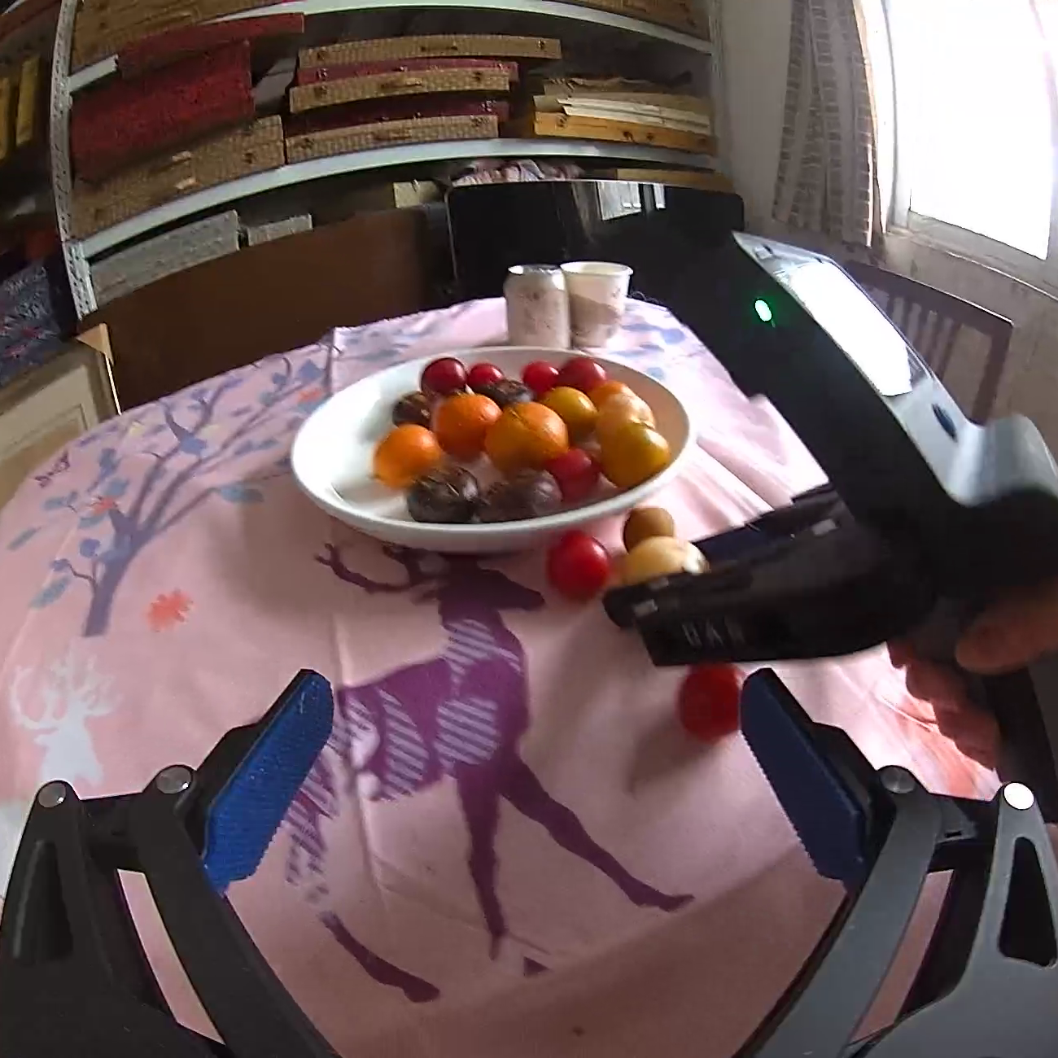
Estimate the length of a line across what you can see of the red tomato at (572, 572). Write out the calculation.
Physical span ≈ 2.9 cm
Edge pixels: (558, 590), (599, 542)
Span in the image = √((599 − 558)² + (590 − 542)²) = 63 px
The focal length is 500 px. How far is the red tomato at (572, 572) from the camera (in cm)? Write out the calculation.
Depth = focal length × physical span ÷ span in the image = 500 × 2.9 ÷ 63 = 23.0 cm
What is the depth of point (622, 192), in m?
1.10
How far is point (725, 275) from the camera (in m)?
0.10
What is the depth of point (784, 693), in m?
0.09
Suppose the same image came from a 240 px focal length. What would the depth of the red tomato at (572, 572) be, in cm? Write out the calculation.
Depth = focal length × physical span ÷ span in the image = 240 × 2.9 ÷ 63 = 11.0 cm
